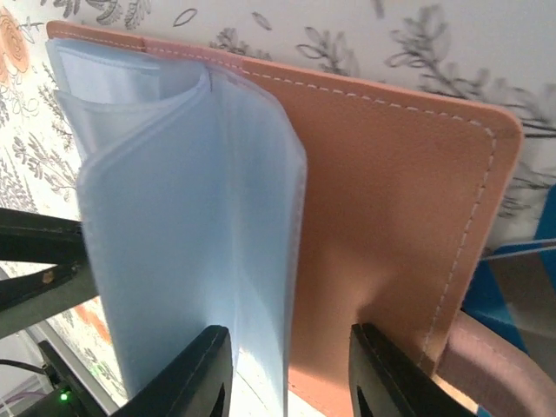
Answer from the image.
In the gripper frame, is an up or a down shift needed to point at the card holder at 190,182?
Up
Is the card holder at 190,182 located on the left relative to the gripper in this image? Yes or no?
Yes
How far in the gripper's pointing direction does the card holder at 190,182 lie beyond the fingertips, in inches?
Around 0.4 inches
